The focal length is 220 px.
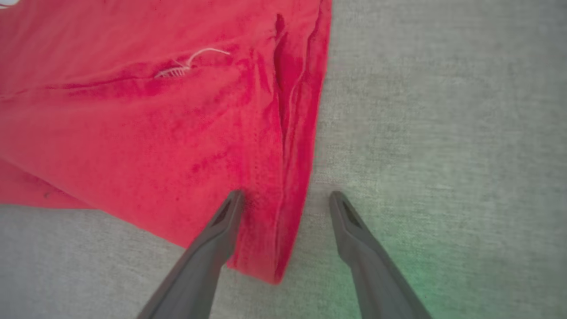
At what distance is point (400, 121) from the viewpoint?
0.101 m

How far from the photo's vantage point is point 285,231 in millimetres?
100

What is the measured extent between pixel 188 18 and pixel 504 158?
0.603ft

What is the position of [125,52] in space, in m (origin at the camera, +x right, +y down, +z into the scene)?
(-0.104, -0.071, 0.142)

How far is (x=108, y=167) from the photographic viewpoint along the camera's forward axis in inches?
4.93

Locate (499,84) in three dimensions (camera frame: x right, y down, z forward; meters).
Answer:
(0.098, -0.034, 0.096)

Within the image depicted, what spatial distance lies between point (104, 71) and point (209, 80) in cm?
7.8

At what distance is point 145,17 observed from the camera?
148 mm

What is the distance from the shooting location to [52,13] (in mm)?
178

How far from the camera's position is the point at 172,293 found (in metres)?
0.058

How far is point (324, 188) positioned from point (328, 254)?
29 mm

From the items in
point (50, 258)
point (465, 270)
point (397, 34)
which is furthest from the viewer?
point (50, 258)

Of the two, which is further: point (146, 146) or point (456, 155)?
point (146, 146)

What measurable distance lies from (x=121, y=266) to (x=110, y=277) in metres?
0.011

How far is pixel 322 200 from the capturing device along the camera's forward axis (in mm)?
101

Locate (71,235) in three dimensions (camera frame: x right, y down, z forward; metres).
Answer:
(-0.131, 0.047, 0.131)

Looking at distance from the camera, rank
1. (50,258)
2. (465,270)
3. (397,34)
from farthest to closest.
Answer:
(50,258) > (397,34) > (465,270)

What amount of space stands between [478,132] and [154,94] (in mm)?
166

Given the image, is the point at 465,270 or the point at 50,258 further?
the point at 50,258

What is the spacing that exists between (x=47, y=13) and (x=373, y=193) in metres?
0.299

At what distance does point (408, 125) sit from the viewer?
0.100 metres

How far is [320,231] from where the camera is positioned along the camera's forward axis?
0.324 ft

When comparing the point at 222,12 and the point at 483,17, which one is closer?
the point at 483,17
